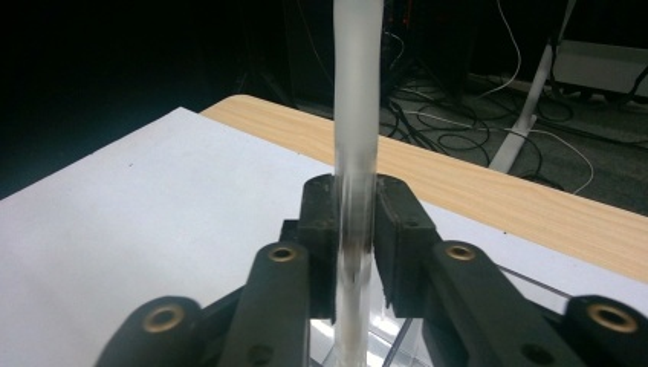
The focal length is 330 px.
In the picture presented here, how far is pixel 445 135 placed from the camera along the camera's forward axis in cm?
145.4

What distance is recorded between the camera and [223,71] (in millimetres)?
1195

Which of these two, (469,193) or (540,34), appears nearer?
(469,193)

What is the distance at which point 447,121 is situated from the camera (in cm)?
153.5

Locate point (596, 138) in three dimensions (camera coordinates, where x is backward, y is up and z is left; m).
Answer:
(-1.375, 0.191, -1.147)

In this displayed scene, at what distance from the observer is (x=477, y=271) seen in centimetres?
6.5

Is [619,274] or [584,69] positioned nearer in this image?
[619,274]

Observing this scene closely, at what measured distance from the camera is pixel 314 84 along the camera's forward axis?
1.44 metres

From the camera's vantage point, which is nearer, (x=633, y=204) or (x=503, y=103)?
(x=633, y=204)

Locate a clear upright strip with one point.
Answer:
(355, 92)

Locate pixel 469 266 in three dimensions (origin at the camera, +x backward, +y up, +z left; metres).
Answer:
(-0.066, -0.017, -0.030)

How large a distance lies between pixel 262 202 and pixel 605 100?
73.91 inches

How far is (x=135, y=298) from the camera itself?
226 mm

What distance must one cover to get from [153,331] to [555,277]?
0.25 m

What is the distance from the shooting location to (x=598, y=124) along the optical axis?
144.4 centimetres

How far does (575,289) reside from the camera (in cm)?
21.0

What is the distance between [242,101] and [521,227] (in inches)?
15.12

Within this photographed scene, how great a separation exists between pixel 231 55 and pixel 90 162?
96.7 centimetres
